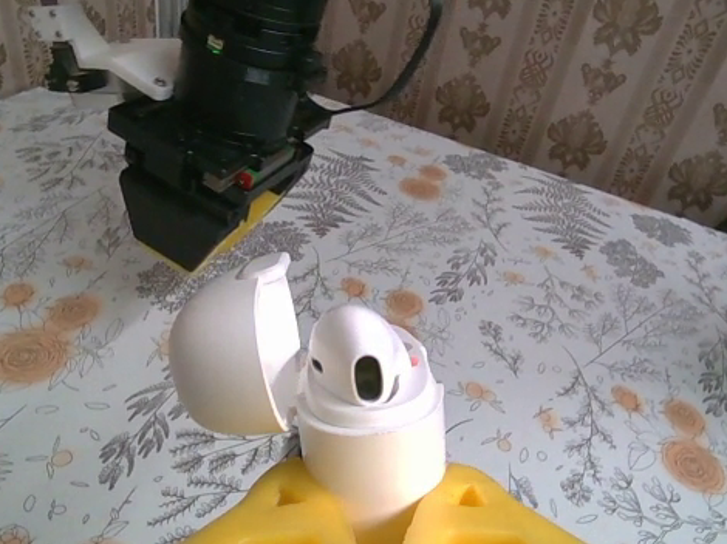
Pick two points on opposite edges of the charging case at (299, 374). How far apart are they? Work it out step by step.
Physical size ≈ 4.2 cm
Edges: (197, 293), (436, 484)
Apparent size = sqrt((436 - 197)^2 + (484 - 293)^2) = 306 px
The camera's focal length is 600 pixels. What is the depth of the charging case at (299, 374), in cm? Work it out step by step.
Distance = focal length * physical size / apparent size = 600 * 4.2 / 306 = 8.2 cm
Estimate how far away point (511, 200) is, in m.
0.595
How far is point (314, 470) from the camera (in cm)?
8.1
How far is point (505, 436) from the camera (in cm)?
35.9
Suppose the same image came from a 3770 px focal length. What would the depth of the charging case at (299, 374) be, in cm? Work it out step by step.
Distance = focal length * physical size / apparent size = 3770 * 4.2 / 306 = 51.7 cm
